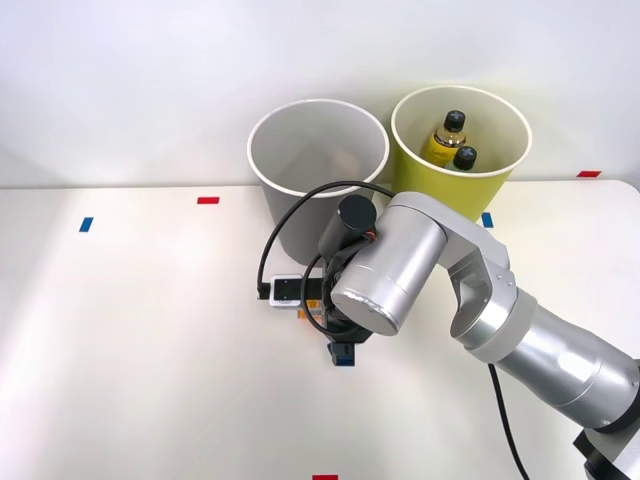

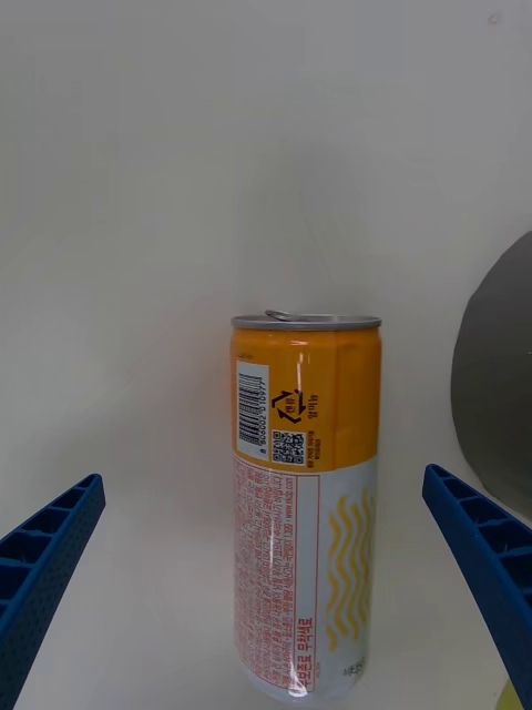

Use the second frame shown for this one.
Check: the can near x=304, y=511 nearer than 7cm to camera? nope
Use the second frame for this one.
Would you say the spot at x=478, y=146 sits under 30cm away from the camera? yep
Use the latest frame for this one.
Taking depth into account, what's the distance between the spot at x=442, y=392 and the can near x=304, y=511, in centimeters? 10.5cm
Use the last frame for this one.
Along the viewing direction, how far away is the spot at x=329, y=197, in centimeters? 17.7cm
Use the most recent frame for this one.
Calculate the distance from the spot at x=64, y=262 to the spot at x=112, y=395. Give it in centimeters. 5.1cm
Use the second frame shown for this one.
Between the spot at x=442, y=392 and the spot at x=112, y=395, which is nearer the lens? the spot at x=112, y=395
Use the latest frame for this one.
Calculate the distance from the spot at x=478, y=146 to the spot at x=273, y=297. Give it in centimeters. 11.6cm
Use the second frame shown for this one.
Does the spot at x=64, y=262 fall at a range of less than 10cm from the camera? nope
